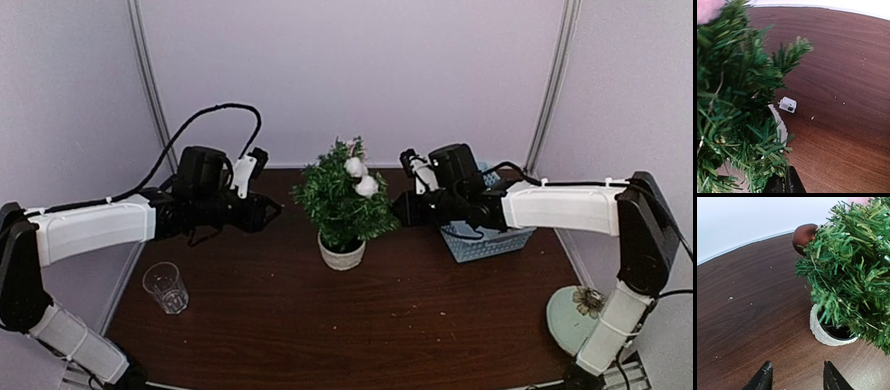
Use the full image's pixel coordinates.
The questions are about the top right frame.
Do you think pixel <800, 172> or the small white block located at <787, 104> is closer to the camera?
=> Pixel <800, 172>.
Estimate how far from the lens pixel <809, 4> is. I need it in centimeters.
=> Approx. 39.8 cm.
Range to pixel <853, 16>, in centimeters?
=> Approx. 33.0 cm.
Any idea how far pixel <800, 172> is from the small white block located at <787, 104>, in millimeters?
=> Approx. 117 mm.
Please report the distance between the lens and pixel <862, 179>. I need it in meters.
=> Approx. 0.193 m.
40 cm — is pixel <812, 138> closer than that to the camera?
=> Yes.
